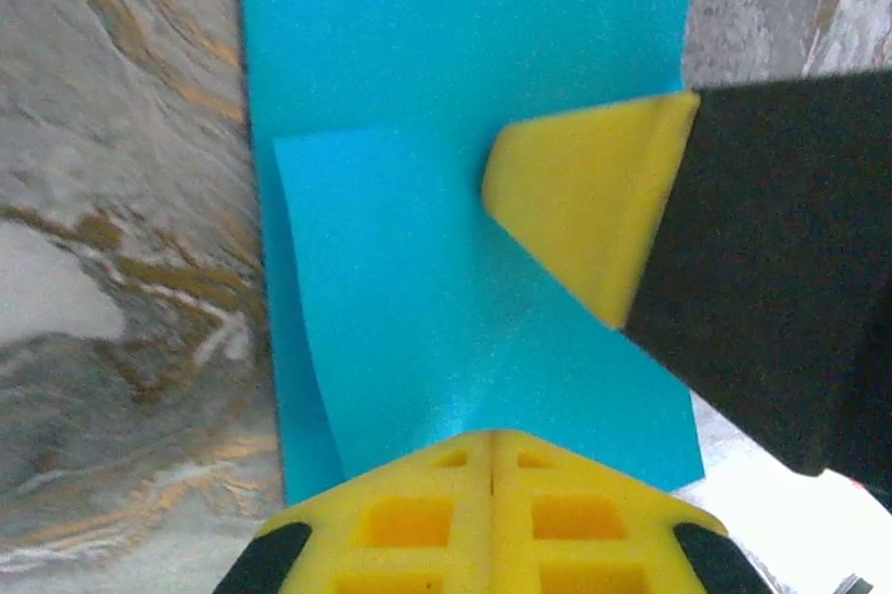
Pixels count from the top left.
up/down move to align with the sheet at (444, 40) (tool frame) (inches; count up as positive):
2.4
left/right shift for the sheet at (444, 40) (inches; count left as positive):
0.3
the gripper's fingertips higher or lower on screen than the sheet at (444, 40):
lower
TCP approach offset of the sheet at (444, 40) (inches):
1.3
